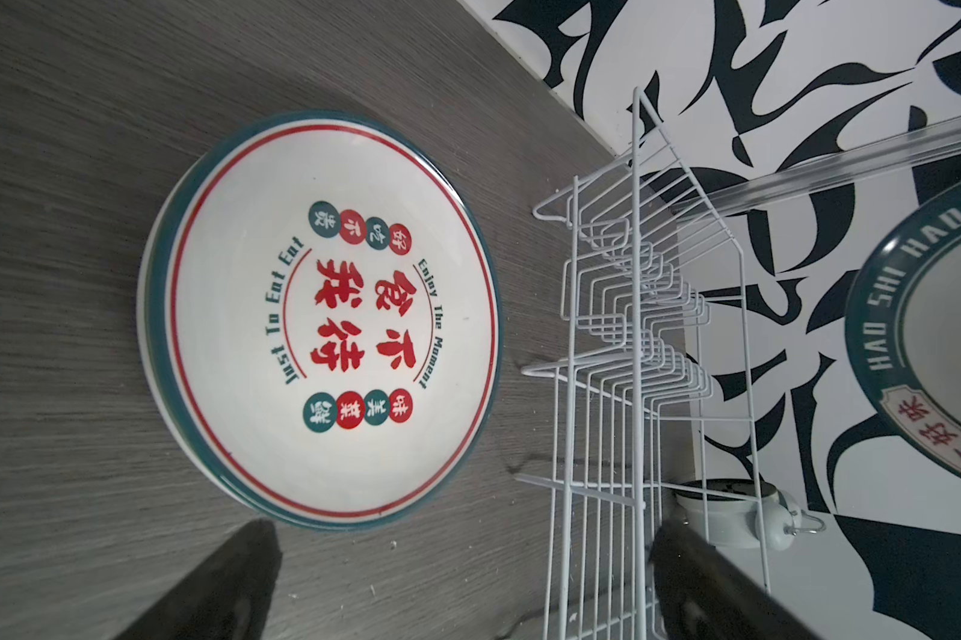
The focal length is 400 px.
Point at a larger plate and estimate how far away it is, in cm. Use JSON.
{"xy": [319, 317], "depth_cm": 21.5}
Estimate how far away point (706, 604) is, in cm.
7.0
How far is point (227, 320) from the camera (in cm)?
18.1
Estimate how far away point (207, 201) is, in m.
0.174
